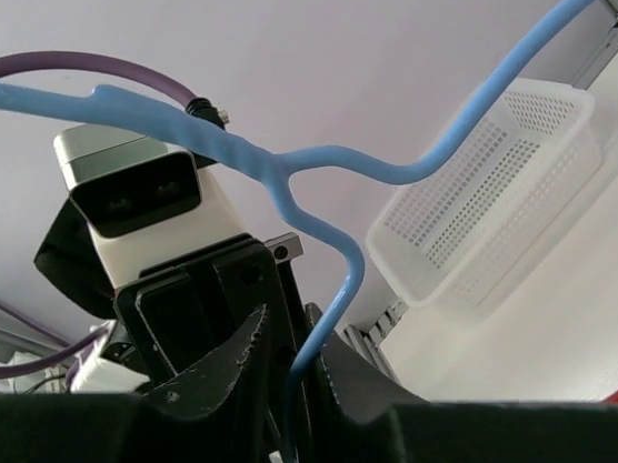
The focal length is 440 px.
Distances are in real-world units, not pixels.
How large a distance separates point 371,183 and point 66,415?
770mm

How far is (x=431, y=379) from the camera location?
65.6 cm

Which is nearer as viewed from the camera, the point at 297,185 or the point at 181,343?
the point at 181,343

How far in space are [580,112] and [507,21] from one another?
251 mm

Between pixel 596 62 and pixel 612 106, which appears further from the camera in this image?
pixel 596 62

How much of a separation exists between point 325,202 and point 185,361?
2.084 ft

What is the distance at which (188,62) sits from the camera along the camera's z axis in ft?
2.098

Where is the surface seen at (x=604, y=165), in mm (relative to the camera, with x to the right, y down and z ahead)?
(393, -87, 589)

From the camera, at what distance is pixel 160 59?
629mm

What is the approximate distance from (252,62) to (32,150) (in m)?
0.354

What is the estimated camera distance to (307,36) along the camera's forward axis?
0.661 meters

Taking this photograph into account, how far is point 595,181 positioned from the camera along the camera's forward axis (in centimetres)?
58.8

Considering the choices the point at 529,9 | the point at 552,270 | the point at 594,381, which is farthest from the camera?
the point at 529,9

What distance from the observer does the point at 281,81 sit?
68.0 cm

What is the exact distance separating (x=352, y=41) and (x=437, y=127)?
0.210 m

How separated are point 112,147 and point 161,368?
0.085 meters

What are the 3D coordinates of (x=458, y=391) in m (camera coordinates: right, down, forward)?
(0.210, 0.225, 0.606)

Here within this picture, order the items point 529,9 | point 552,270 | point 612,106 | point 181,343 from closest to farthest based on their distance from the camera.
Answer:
point 181,343
point 552,270
point 612,106
point 529,9

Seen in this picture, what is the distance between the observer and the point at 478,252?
1.897 feet

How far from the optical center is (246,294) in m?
0.163

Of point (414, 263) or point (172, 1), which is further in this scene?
point (414, 263)

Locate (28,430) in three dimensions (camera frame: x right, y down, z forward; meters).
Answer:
(-0.021, 0.015, 0.031)

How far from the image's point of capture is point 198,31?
0.626 meters
